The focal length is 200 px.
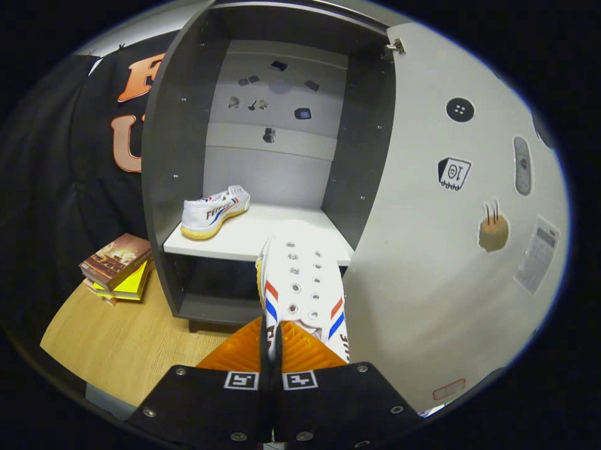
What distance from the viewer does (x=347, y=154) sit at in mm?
452

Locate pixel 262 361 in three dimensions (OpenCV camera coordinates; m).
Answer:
(-0.016, 0.075, 0.077)

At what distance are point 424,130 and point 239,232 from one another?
36.1 centimetres

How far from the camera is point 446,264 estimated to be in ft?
0.565

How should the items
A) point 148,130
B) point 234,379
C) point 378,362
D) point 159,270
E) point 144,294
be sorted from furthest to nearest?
point 144,294 > point 159,270 > point 378,362 > point 148,130 > point 234,379

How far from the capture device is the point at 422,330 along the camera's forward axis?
6.96 inches

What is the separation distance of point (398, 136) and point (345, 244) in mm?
259

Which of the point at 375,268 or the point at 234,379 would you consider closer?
the point at 234,379

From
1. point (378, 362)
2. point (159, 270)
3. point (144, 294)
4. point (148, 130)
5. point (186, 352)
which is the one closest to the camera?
point (148, 130)

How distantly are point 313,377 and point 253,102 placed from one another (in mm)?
589

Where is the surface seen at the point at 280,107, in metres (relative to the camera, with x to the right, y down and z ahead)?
(-0.041, -0.356, 0.457)

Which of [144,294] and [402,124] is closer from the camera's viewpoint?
[402,124]

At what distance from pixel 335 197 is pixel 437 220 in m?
0.333

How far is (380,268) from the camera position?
28.1 centimetres

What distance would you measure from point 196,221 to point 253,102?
0.394m

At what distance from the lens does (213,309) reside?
0.370 metres

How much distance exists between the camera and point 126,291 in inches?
14.41

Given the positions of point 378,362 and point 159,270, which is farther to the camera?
point 159,270

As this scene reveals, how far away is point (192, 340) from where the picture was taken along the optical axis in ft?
1.229

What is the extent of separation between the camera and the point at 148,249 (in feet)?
1.679

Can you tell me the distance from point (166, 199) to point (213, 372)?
0.304 meters

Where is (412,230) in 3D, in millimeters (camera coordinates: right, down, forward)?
(141, 6, 229)

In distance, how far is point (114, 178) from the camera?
0.595 meters
